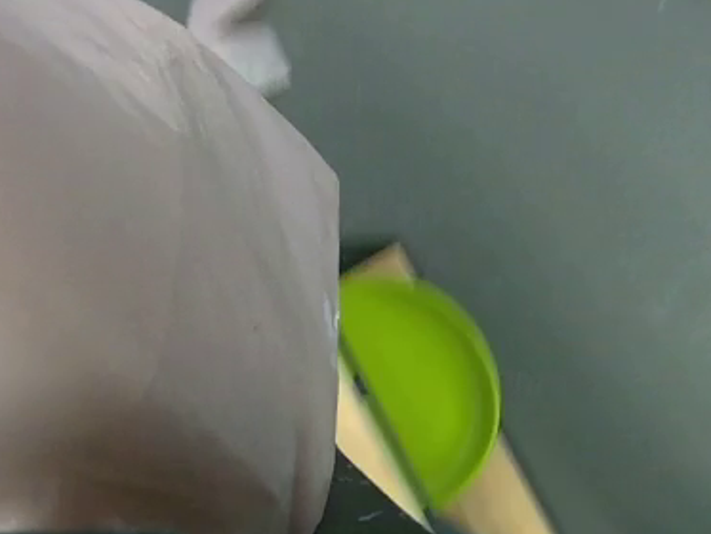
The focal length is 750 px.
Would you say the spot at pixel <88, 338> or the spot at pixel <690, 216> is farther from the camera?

the spot at pixel <690, 216>

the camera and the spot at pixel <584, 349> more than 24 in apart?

no

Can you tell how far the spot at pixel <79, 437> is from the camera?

2.8 in

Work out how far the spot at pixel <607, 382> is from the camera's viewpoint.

18.0 in

